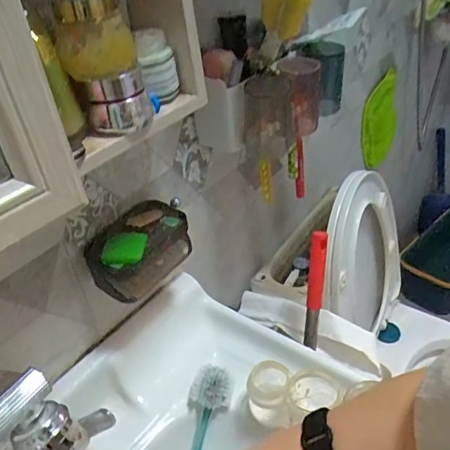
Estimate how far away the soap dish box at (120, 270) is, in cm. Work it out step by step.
Edges: (95, 283), (186, 215)
Physical span ≈ 15.3 cm
Span in the image = √((186 − 95)² + (283 − 215)²) = 114 px
Focal length ≈ 460 px
Distance = focal length × physical span / span in the image = 460 × 15.3 / 114 = 61.7 cm
